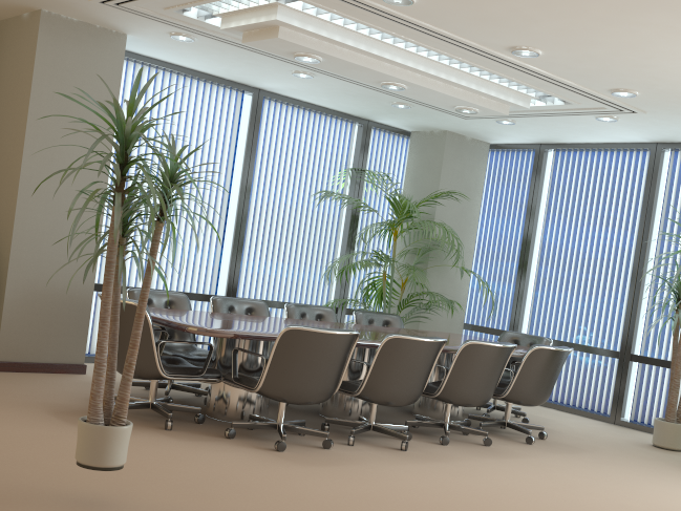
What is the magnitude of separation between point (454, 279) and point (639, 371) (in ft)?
8.29

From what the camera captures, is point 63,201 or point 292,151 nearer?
point 63,201

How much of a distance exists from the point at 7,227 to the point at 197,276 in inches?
96.6

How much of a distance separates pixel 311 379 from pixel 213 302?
2304mm

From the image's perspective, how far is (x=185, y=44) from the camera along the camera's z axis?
329 inches

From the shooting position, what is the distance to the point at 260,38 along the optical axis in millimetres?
6952

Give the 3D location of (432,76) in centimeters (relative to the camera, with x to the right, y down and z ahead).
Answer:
(76, -148, 773)

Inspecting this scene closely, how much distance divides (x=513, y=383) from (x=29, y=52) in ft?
16.2

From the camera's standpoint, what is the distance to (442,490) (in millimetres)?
5642

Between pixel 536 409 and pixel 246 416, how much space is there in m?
4.40

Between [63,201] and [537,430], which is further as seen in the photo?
[537,430]

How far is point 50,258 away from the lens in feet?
26.1

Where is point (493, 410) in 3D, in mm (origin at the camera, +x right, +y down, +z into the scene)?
(1604, 1627, 9631)

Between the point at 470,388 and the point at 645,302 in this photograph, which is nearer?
the point at 470,388

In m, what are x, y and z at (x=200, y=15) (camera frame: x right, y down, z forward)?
(-1.08, -1.86, 7.28)

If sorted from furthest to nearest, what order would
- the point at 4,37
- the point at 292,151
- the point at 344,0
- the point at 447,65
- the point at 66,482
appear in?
the point at 292,151
the point at 4,37
the point at 447,65
the point at 344,0
the point at 66,482

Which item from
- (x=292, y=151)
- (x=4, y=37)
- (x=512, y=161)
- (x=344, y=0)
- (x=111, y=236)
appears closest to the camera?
(x=111, y=236)

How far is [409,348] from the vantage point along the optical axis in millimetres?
6619

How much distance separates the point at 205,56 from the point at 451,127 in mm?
3306

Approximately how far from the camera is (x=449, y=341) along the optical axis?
817 cm

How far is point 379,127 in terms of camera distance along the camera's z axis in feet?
36.8

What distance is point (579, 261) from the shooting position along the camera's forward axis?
34.7 feet

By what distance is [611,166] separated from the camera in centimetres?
1047
